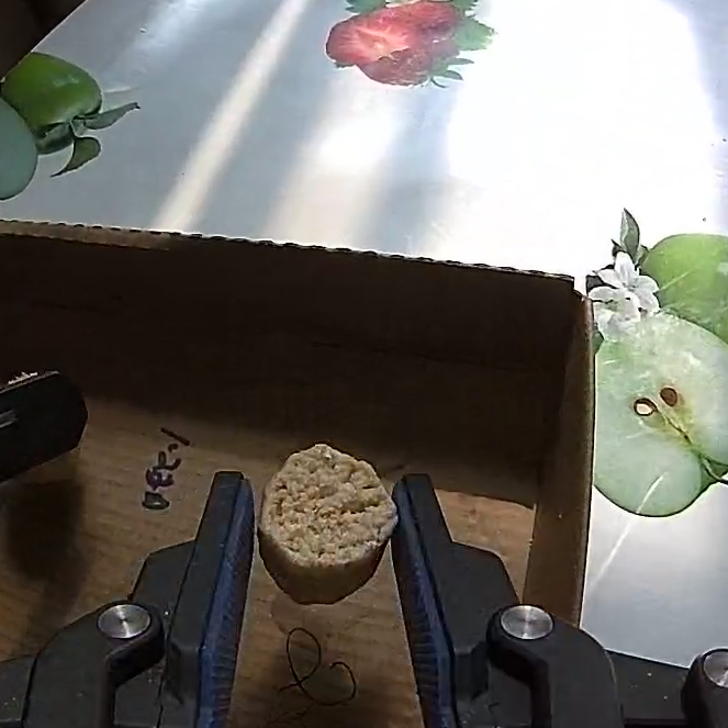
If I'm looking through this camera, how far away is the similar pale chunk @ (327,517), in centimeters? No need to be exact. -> 11 cm
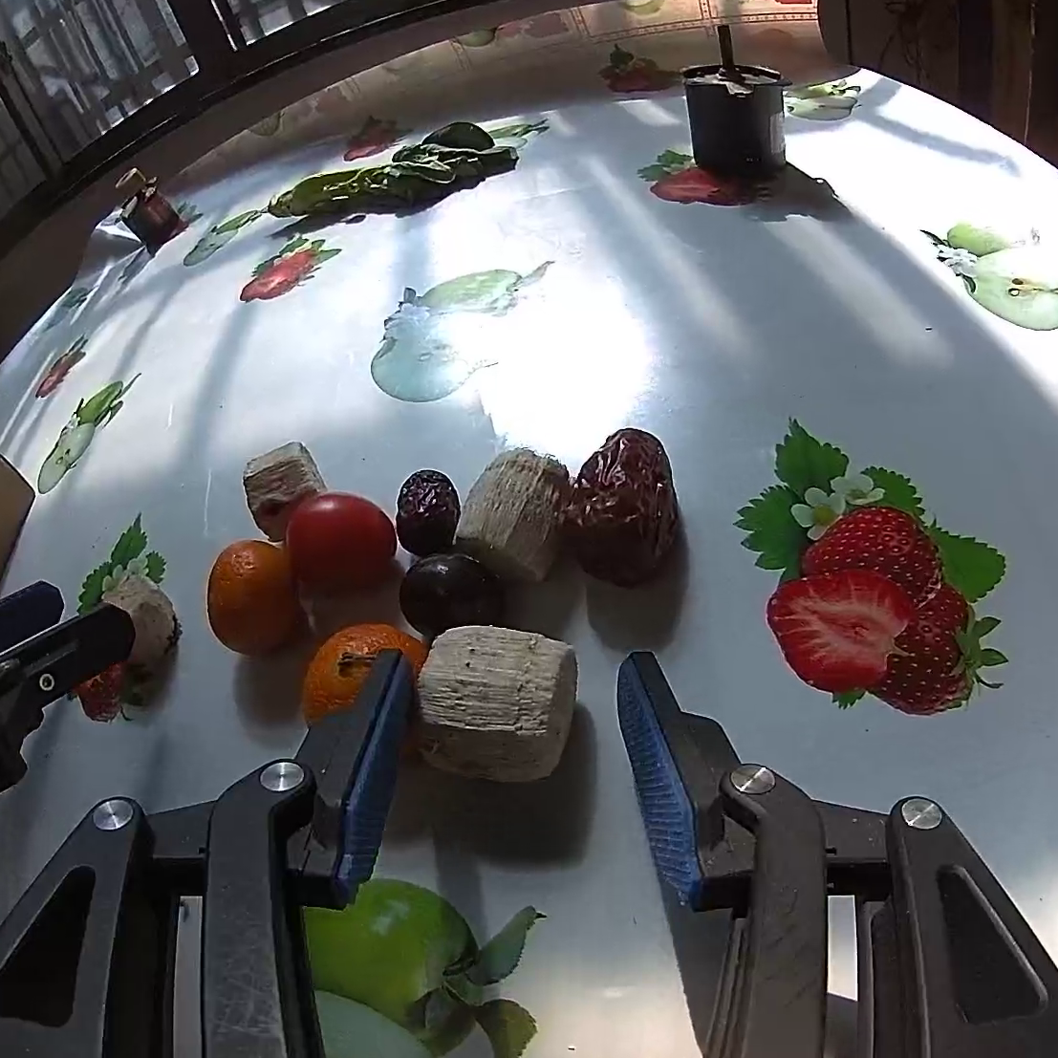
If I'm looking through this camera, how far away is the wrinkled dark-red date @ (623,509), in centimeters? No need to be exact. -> 14 cm
